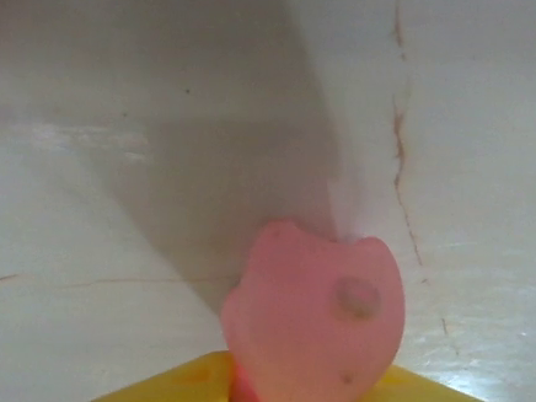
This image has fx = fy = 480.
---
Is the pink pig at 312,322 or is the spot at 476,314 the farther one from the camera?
spot at 476,314
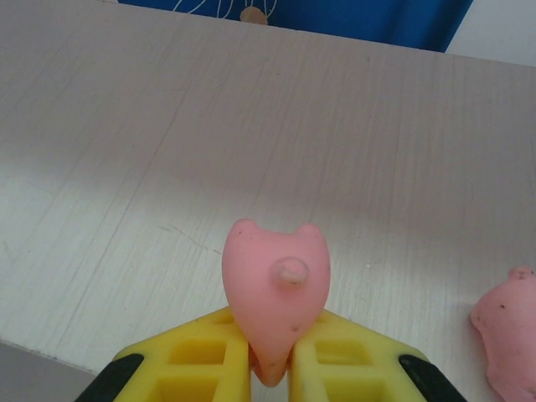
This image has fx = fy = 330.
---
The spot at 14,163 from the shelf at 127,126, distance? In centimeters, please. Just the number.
5.6
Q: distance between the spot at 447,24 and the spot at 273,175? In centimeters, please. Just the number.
31.9
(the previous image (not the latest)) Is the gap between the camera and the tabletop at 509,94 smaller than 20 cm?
yes
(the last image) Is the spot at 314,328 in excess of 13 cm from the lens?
no
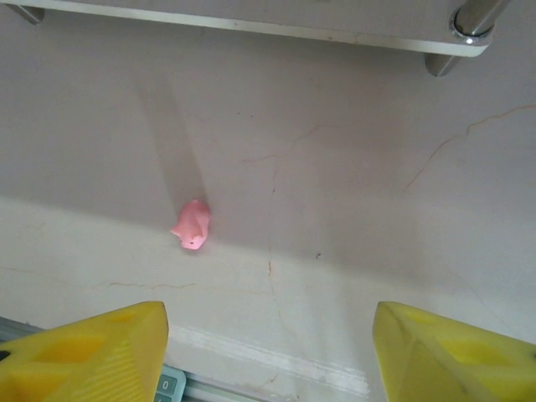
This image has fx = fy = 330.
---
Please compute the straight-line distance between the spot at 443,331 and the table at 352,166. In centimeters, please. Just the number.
25.6
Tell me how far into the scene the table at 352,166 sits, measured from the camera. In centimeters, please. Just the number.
31.7
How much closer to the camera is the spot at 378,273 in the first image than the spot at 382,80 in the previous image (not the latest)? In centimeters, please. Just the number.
9.9
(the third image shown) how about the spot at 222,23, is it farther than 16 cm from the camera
yes
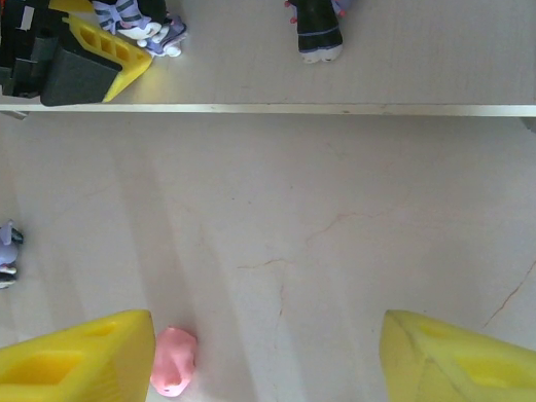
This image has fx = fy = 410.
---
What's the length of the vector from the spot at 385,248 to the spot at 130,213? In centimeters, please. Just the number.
21.0
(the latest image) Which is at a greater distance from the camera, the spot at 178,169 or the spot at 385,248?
spot at 178,169
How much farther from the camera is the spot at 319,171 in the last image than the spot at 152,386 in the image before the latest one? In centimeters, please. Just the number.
19.7
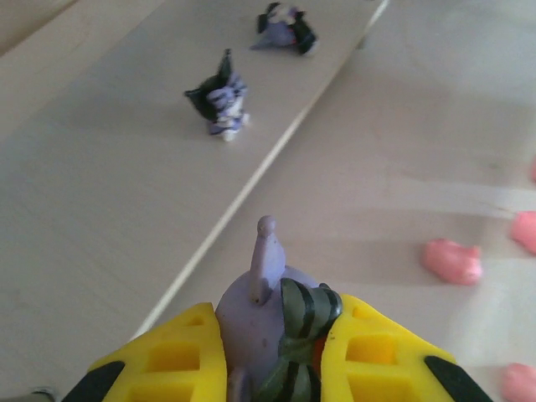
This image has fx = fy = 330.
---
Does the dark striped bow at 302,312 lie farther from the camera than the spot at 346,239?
no
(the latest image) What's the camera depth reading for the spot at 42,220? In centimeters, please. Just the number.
24.4
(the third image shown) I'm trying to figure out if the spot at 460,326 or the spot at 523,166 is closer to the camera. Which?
spot at 460,326
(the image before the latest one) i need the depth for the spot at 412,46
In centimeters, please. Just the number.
20.3
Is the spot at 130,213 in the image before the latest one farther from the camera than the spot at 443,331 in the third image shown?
yes
